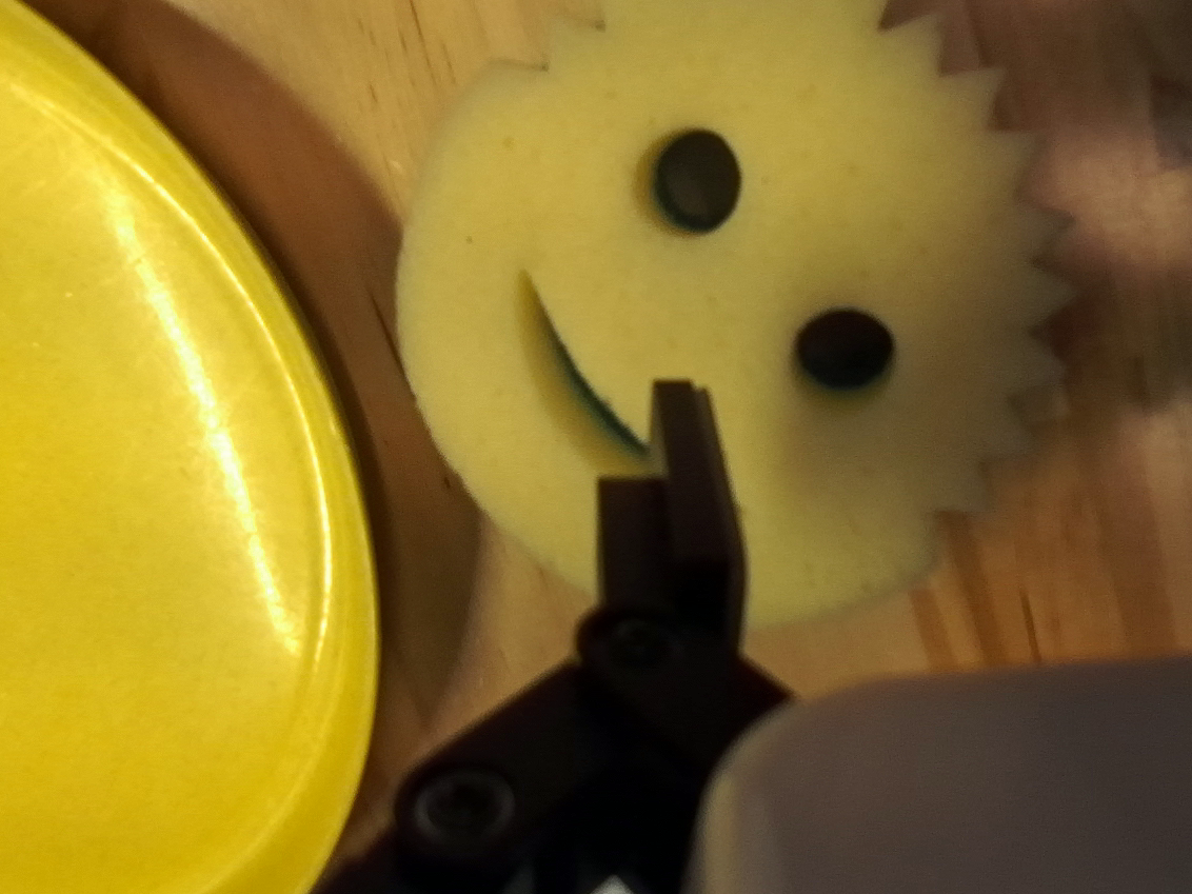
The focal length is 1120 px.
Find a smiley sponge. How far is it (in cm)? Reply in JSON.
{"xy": [720, 212], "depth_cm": 17.0}
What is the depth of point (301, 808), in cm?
24.3
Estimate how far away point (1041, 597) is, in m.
0.206
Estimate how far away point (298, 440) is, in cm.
22.2
